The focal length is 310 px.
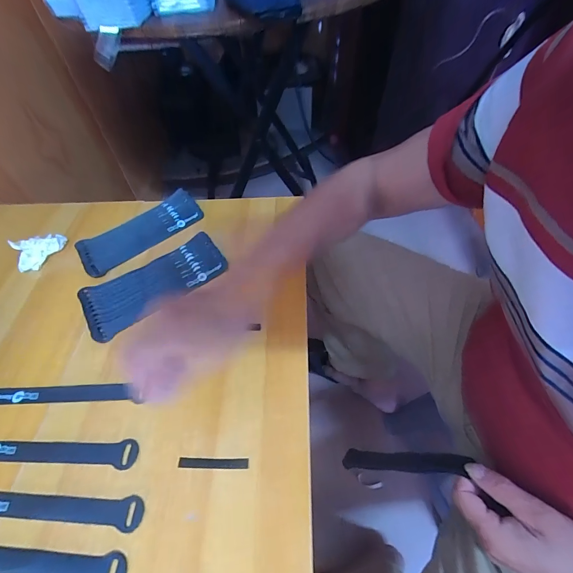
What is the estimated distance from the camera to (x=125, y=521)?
0.29 meters

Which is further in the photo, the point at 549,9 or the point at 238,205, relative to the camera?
the point at 549,9

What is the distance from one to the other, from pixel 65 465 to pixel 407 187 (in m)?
0.47

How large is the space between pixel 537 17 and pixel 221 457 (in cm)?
120.4

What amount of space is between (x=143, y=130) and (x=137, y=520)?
4.915 ft

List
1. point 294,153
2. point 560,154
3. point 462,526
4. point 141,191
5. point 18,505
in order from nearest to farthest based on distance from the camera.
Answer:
1. point 560,154
2. point 18,505
3. point 462,526
4. point 141,191
5. point 294,153

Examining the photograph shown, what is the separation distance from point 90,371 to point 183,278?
16.6 cm

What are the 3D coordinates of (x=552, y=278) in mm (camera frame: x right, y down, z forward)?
(198, -6, 226)

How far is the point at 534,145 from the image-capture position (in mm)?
214

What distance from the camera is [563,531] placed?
0.25 metres

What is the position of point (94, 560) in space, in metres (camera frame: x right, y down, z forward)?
(-0.170, 0.243, 0.271)

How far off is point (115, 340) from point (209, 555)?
0.26 metres

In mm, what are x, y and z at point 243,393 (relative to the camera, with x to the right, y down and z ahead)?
(-50, 125, 355)

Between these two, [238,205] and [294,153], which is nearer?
[238,205]

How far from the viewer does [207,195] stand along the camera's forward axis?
145.4 cm

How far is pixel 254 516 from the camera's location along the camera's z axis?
0.28 m

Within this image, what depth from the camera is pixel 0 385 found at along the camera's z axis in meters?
0.37

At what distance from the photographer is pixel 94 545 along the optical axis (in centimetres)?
27.7

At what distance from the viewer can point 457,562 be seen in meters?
0.31

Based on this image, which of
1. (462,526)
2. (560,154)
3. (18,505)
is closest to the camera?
(560,154)

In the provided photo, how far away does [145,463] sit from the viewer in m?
0.31

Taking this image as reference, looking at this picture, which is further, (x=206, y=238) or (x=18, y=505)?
(x=206, y=238)

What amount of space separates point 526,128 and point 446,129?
3.22 inches
